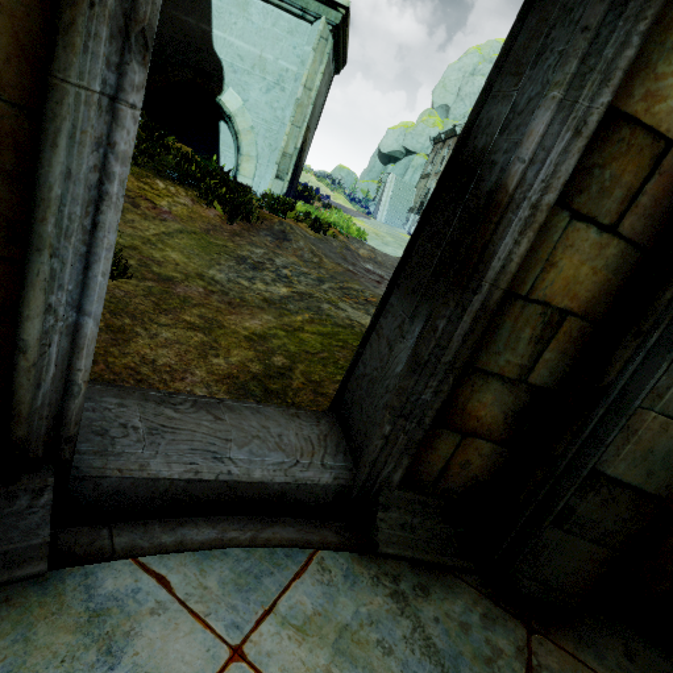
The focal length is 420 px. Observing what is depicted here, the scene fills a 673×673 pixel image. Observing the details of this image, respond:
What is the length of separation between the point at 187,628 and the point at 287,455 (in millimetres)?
921

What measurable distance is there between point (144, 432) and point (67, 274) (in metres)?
0.98

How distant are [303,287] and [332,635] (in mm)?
5217

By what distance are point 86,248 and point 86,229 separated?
0.06m

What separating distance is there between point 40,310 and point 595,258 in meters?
2.24

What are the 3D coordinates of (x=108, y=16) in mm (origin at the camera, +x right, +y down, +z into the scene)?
(-573, -804, 1104)

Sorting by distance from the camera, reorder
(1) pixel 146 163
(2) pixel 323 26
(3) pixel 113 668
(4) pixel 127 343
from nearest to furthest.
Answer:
(3) pixel 113 668 < (4) pixel 127 343 < (1) pixel 146 163 < (2) pixel 323 26

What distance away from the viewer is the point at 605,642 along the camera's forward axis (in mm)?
2269

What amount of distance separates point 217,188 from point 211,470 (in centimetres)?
791

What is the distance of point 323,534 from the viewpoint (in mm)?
2185

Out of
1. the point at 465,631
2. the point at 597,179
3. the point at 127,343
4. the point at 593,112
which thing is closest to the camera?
the point at 593,112

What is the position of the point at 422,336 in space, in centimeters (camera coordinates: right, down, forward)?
(44, 0, 213)

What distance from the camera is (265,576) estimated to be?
1871 millimetres

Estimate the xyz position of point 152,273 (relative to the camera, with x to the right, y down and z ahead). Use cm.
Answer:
(-220, -75, 511)

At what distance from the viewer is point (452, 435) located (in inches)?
89.9

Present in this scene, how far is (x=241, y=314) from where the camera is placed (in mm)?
5006

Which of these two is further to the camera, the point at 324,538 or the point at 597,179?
the point at 324,538

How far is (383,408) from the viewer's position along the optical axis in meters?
2.29

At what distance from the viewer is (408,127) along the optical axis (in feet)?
142

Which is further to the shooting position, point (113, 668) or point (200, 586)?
point (200, 586)

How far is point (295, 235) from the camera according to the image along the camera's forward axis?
29.8 ft

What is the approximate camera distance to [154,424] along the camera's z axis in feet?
6.95
